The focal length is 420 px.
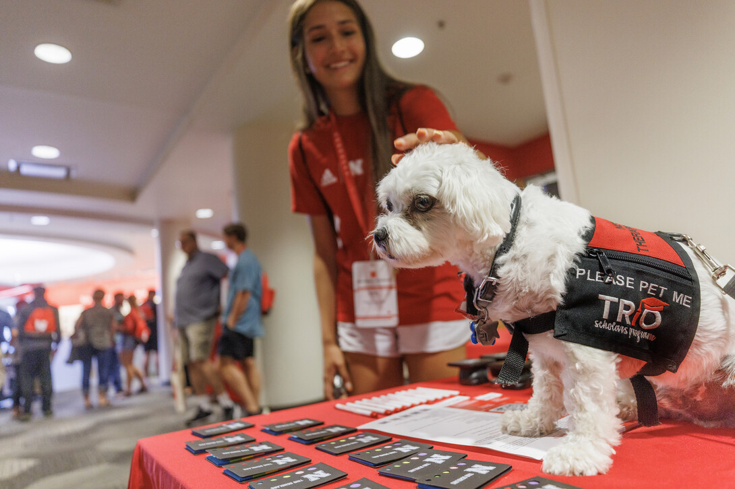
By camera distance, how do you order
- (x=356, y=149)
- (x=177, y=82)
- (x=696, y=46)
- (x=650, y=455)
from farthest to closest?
1. (x=177, y=82)
2. (x=356, y=149)
3. (x=696, y=46)
4. (x=650, y=455)

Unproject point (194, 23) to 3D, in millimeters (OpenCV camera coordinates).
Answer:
(-1160, -1481, 2832)

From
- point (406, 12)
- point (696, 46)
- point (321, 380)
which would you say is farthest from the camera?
point (321, 380)

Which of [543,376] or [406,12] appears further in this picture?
[406,12]

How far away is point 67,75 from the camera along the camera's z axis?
2.89 meters

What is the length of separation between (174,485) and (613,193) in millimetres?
1210

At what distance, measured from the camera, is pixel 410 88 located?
145 cm

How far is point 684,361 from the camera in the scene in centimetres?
72

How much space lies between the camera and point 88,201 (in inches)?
158

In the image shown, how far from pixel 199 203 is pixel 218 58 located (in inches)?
181

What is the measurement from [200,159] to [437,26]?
11.9ft

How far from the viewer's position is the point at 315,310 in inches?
184

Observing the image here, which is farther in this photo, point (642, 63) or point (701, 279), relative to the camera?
point (642, 63)

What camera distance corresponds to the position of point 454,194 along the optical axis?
719mm

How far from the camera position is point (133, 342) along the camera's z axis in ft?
14.9

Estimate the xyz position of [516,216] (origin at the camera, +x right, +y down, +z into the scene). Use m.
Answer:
(0.26, -0.05, 0.74)

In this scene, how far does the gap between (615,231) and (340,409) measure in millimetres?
798

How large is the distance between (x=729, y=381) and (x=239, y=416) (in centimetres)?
411

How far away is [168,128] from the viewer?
14.7ft

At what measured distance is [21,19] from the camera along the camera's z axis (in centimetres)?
197

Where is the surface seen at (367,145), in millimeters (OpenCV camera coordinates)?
(-1, -345, 1467)

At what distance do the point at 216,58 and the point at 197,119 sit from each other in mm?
984

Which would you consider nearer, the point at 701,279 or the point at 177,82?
the point at 701,279
